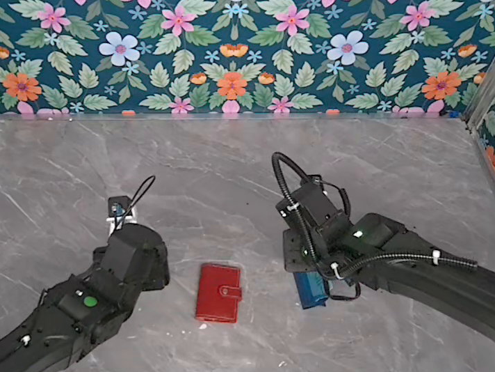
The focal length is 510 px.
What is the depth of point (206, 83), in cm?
119.4
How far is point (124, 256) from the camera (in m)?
0.63
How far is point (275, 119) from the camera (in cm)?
125.0
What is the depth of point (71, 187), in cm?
111.0
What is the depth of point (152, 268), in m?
0.76
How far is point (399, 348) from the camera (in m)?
0.89
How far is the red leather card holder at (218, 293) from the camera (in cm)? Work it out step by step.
Real span ~ 10.6 cm
Opposite edges: (215, 322), (222, 264)
Span in pixels = sqrt((222 - 215)**2 + (322 - 264)**2) = 58 px
Distance from the camera = focal length * real span / span in pixels = 510 * 10.6 / 58 = 93.2 cm
